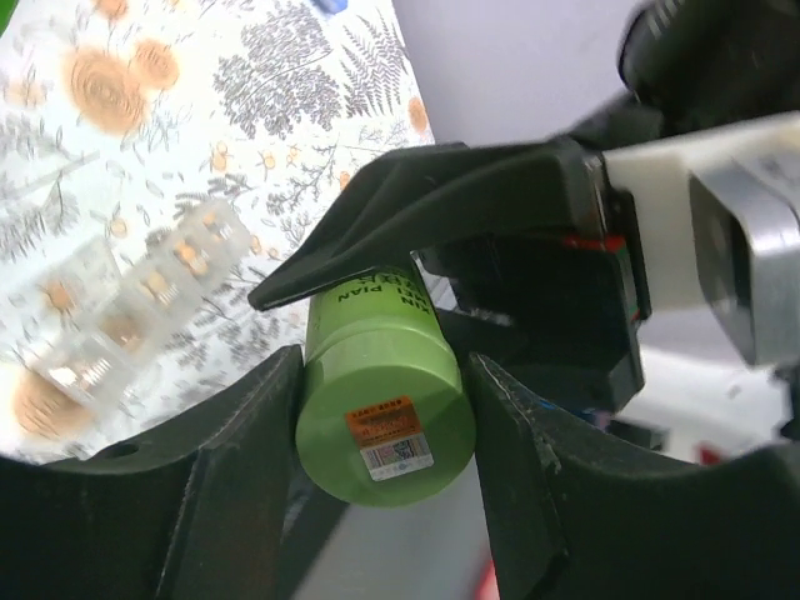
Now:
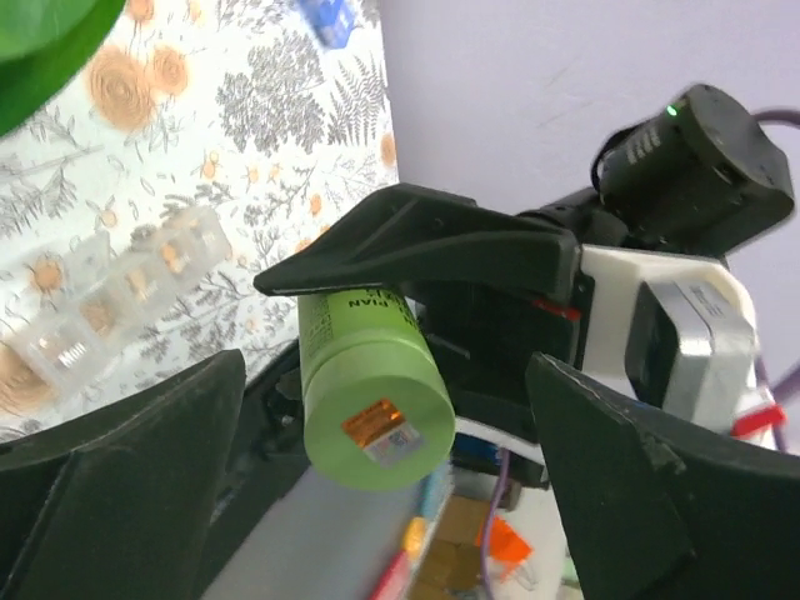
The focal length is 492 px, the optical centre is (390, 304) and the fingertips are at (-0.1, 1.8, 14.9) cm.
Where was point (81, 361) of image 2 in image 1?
[110, 379]
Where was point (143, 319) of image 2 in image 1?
[170, 326]
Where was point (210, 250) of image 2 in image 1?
[232, 246]
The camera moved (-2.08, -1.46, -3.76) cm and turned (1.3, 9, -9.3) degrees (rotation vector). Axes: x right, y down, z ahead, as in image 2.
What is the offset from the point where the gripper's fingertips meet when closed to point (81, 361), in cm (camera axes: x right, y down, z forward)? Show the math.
In image 1: (110, 379)
Lens distortion: small
Corrected for the turn = (110, 379) rotated by (-1.3, -9, 9.3) degrees = (-15, 341)
Parallax in x = -15 - 81 = -96 px
Pixels from centre = -15 - 390 = -405 px
Depth = (focal length * move right - pixels from centre * move ahead) / parallax = (492 * (-2.08) - (-405) * (-3.76)) / (-96) = (-1023.36 - 1522.8) / (-96) = -2546.16 / (-96) = 26.5 cm
Right of the camera ≈ -16.8 cm
Down from the camera ≈ 3.1 cm
Offset = (right, down, depth) - fingertips = (-16.8, 3.1, 26.5) - (-0.1, 1.8, 14.9) = (-16.7, 1.3, 11.6) cm
Between the fingers? no
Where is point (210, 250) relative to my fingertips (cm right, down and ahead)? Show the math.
In image 1: (232, 246)
Lens distortion: small
Corrected for the turn = (232, 246) rotated by (-1.3, -9, 9.3) degrees = (154, 221)
Parallax in x = 154 - 210 = -56 px
Pixels from centre = 154 - 390 = -236 px
Depth = (focal length * move right - pixels from centre * move ahead) / parallax = (492 * (-2.08) - (-236) * (-3.76)) / (-56) = (-1023.36 - 887.36) / (-56) = -1910.72 / (-56) = 34.1 cm
Right of the camera = (x - centre x) * depth / focal length = (210 - 390) * 34.1 / 492 = -12.5 cm
Down from the camera = (y - centre y) * depth / focal length = (250 - 304) * 34.1 / 492 = -3.7 cm
Offset = (right, down, depth) - fingertips = (-12.5, -3.7, 34.1) - (-0.1, 1.8, 14.9) = (-12.4, -5.5, 19.2) cm
Between the fingers? no
